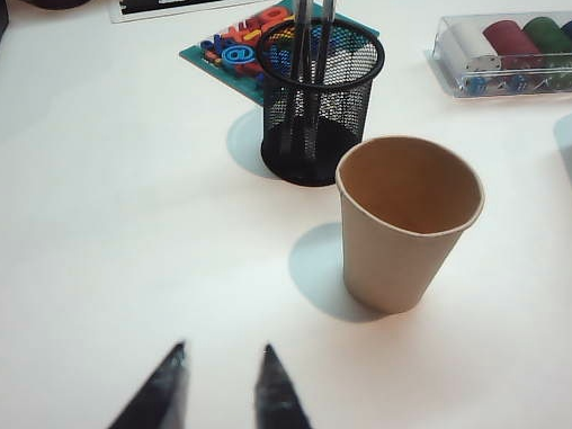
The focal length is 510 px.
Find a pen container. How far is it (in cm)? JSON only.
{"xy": [314, 99], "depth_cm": 33.7}
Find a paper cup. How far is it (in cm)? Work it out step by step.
Location: (412, 195)
Edges: (345, 279), (439, 146)
Size in pixels = √((439 − 345)² + (279 − 146)²) = 163 px
Real size ≈ 10.1 cm
Distance from the camera = focal length × real size ÷ size in pixels = 510 × 10.1 ÷ 163 = 31.6 cm
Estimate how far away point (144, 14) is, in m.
0.588
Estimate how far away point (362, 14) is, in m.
0.592
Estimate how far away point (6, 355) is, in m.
0.300
